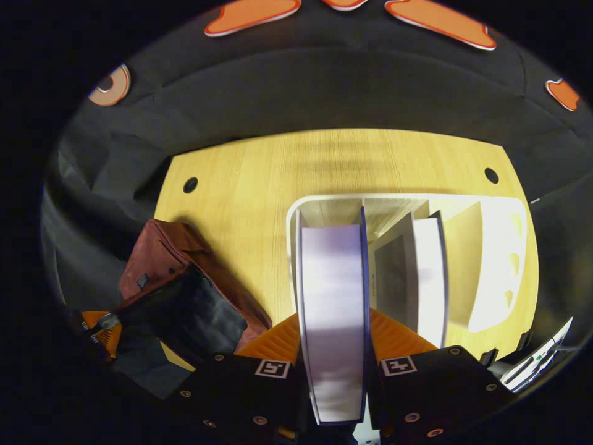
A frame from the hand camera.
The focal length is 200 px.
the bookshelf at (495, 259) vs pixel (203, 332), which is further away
Pixel (203, 332).

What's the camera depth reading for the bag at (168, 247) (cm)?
33.8 cm.

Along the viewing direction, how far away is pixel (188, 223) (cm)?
48.3 cm.

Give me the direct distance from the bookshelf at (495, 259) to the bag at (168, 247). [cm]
56.4 cm.

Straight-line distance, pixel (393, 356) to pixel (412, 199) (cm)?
19.1 cm.

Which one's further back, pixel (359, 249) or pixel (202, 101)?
Pixel (202, 101).

